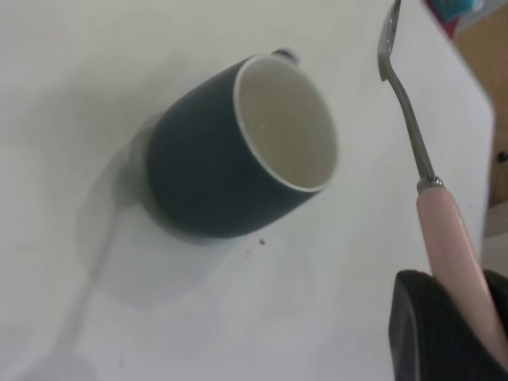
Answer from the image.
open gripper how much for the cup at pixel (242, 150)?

11.5cm

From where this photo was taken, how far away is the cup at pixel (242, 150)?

23.1cm

